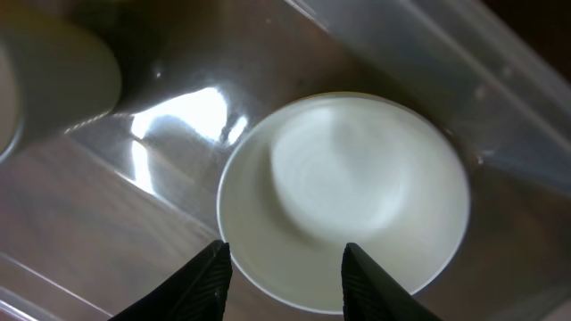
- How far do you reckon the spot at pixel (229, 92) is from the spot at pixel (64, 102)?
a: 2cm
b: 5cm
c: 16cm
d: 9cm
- d
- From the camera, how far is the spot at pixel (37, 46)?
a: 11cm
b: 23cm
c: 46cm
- a
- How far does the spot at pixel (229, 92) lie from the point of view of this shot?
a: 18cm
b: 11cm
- a
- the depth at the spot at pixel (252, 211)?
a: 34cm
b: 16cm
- b
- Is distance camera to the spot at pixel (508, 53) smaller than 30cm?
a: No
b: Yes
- b
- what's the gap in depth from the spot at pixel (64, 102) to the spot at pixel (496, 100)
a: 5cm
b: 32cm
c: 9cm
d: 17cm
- a
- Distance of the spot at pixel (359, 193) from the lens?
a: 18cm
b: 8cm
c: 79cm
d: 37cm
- a
